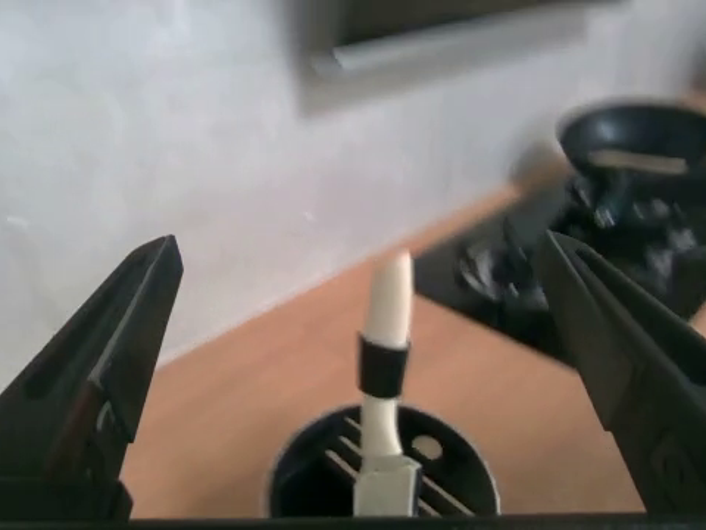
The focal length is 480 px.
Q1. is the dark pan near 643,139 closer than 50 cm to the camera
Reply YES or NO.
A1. NO

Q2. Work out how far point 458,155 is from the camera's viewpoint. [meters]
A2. 1.095 m

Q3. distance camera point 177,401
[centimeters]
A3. 64.0 cm

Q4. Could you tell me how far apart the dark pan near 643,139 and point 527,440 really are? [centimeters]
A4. 77.6 cm

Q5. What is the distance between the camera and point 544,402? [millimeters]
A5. 625 mm

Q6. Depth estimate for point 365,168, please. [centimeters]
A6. 91.2 cm

